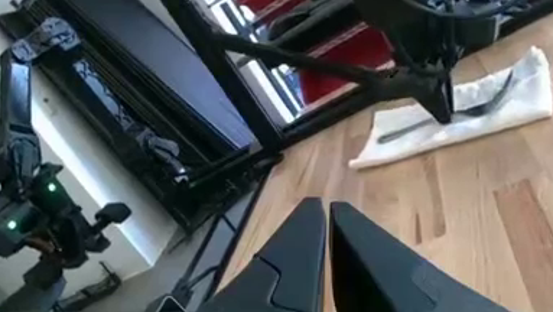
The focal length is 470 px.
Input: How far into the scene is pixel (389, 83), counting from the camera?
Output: 47.9 centimetres.
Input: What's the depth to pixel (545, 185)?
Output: Approximately 36.4 centimetres.
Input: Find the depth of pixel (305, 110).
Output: The camera is 86.6 centimetres from pixel (305, 110).
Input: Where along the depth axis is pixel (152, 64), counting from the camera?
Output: Somewhere near 299.8 centimetres.
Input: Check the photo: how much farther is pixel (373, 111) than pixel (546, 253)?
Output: 41.5 centimetres, approximately.
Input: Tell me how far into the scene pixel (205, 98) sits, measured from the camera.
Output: Around 315.1 centimetres.
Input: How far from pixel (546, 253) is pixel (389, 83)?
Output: That's roughly 22.9 centimetres.
